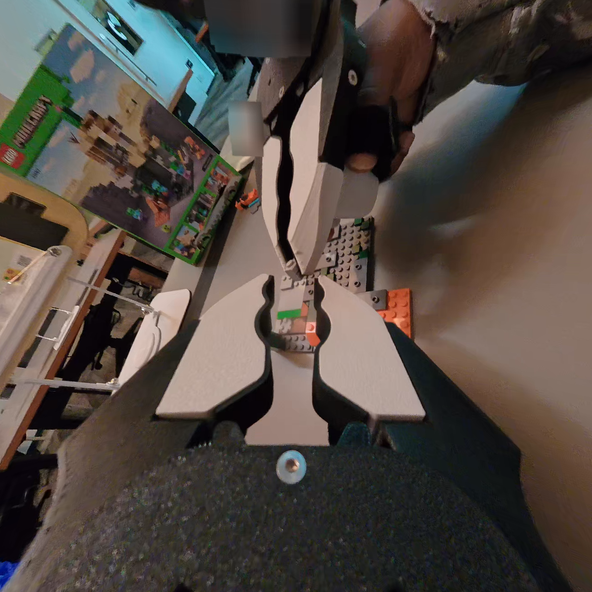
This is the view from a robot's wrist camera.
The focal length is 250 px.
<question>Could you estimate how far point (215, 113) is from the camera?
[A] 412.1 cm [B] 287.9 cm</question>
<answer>A</answer>
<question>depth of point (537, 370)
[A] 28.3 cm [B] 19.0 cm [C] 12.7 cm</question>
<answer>C</answer>
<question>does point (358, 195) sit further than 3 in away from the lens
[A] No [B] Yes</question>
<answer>B</answer>
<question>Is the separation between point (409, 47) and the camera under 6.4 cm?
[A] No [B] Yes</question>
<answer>A</answer>
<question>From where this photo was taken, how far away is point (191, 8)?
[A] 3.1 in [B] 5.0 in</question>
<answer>B</answer>
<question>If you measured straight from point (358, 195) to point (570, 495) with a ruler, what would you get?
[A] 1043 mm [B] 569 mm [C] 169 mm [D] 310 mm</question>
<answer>C</answer>
